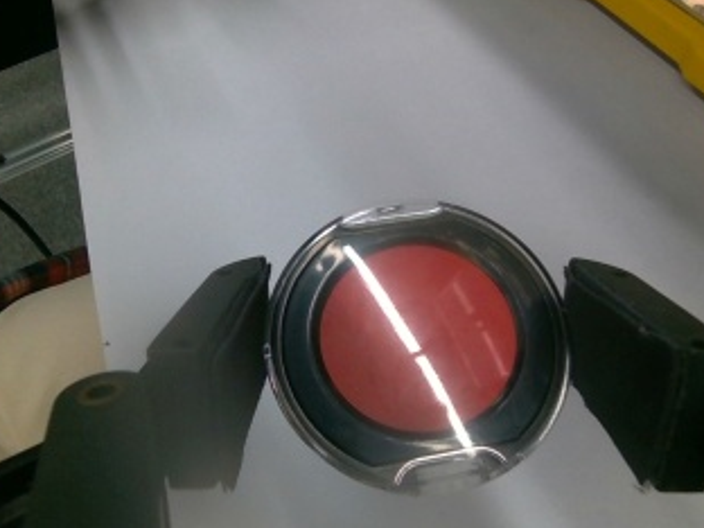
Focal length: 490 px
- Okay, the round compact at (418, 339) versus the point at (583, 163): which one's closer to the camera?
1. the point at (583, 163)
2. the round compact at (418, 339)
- 2. the round compact at (418, 339)
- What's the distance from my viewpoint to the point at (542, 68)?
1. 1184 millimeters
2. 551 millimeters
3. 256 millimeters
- 3. 256 millimeters
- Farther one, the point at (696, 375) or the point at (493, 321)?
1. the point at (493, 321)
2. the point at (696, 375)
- 1. the point at (493, 321)
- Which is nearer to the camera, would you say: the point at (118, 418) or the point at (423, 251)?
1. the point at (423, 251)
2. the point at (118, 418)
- 2. the point at (118, 418)
